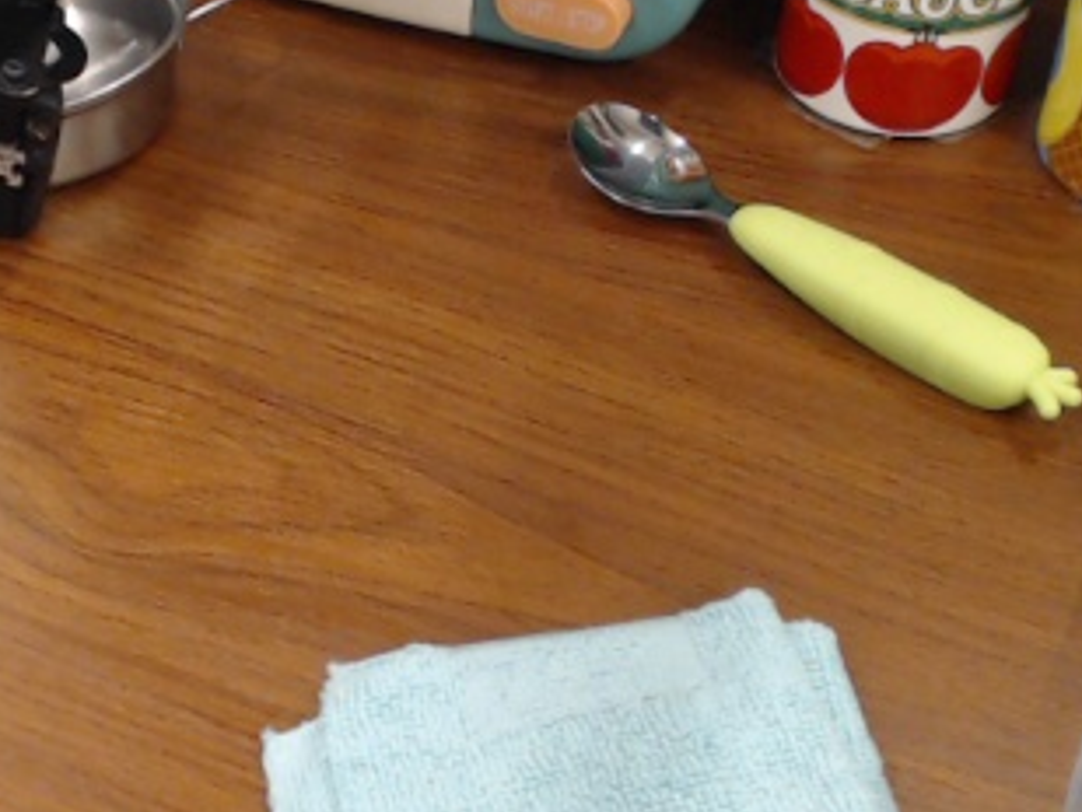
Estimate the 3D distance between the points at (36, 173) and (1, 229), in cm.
2.9
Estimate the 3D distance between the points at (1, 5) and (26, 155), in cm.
3.6
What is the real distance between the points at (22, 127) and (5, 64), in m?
0.019
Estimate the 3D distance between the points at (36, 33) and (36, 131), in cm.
2.4
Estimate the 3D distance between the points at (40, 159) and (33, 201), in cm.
1.5
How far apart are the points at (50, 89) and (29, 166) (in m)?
0.020
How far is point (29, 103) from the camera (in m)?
0.508
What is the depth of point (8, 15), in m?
0.506
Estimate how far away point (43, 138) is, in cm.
51.6
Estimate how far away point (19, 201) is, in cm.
54.1
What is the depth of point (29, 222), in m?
0.539
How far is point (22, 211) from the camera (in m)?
0.542
